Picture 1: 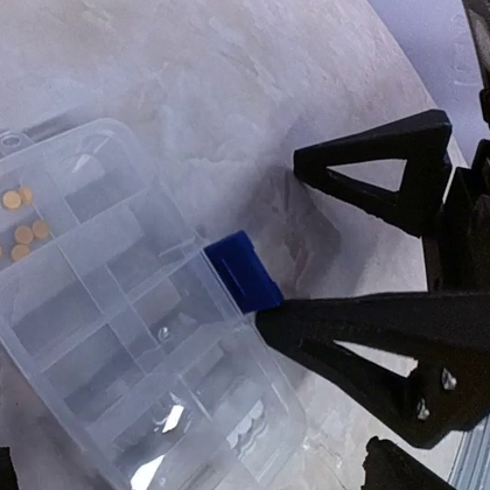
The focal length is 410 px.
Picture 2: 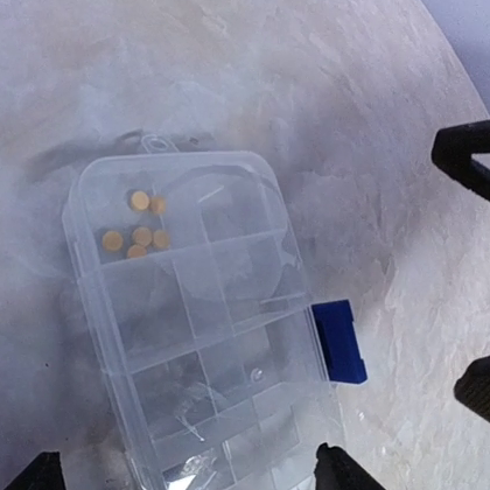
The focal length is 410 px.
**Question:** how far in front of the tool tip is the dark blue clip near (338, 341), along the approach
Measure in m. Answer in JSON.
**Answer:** {"answer_m": 0.033}

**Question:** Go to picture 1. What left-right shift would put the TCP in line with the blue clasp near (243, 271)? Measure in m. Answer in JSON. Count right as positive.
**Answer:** {"right_m": 0.019}

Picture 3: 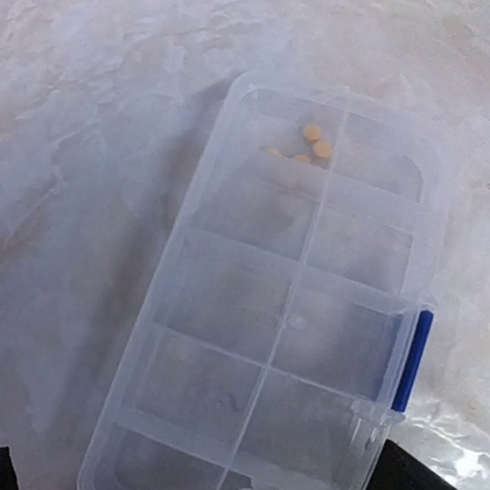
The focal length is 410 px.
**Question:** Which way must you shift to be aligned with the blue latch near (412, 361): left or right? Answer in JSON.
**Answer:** {"answer": "right"}

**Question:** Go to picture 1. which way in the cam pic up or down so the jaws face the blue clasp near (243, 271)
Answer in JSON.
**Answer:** {"answer": "up"}

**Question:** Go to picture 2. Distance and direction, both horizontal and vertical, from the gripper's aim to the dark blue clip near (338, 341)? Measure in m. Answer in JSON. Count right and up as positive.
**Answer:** {"right_m": 0.045, "up_m": 0.016}

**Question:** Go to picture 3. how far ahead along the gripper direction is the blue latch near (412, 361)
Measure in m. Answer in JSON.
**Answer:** {"answer_m": 0.018}

